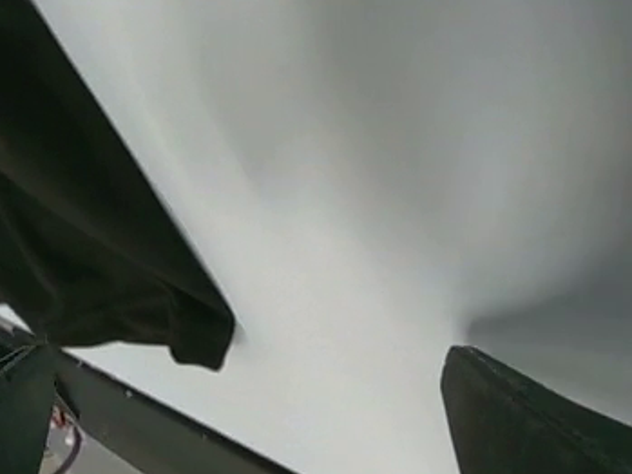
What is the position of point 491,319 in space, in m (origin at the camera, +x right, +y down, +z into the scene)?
(0.036, 0.017, 0.149)

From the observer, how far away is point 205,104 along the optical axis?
0.543 ft

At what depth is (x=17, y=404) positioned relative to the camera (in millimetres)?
117

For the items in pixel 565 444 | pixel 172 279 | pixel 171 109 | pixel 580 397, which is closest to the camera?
pixel 565 444

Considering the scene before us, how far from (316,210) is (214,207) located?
4.0cm

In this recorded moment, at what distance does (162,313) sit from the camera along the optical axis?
0.817ft

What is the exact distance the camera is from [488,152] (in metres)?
0.122

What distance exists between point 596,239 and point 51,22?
14.9cm

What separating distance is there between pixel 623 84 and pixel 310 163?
0.230 feet

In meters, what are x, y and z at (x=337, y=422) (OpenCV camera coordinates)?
(0.006, 0.061, 0.233)

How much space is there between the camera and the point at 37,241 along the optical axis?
0.252 meters

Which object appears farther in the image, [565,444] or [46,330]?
[46,330]

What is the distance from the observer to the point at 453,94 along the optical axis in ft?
0.390

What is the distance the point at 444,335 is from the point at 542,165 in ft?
0.191

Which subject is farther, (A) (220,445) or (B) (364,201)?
(A) (220,445)

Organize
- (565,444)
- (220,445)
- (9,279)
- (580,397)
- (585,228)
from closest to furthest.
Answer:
(565,444) → (585,228) → (580,397) → (9,279) → (220,445)

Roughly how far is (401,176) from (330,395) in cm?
10.4

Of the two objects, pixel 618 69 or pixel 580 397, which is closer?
pixel 618 69

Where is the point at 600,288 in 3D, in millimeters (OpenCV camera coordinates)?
(48, 9, 125)

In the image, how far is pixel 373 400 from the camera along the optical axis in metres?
0.207

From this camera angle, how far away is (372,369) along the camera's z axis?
7.70 inches

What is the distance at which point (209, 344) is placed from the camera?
9.52 inches

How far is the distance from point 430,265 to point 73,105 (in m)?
0.116
